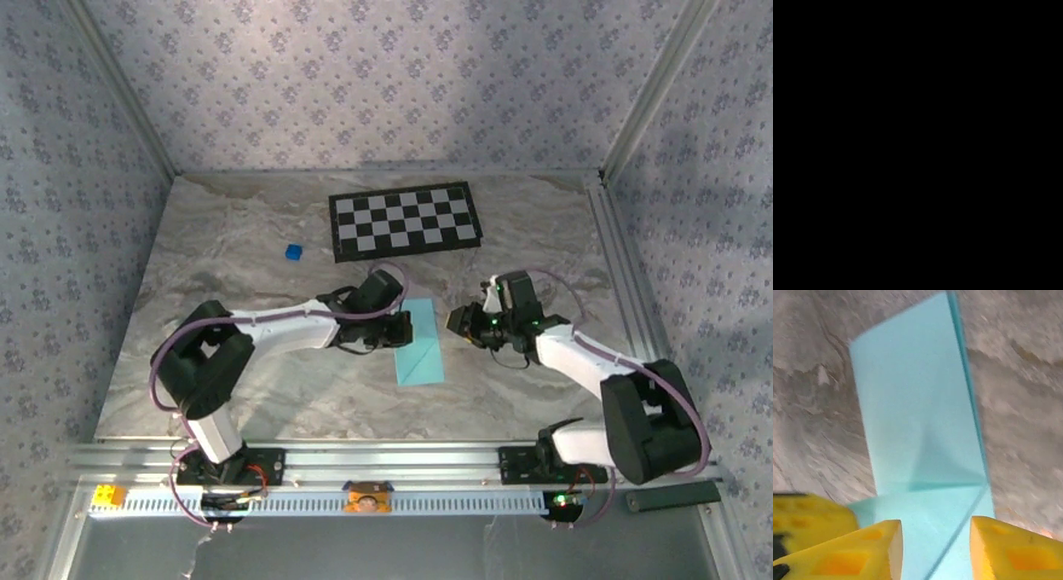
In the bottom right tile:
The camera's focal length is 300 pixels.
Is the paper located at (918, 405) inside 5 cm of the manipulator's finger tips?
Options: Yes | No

No

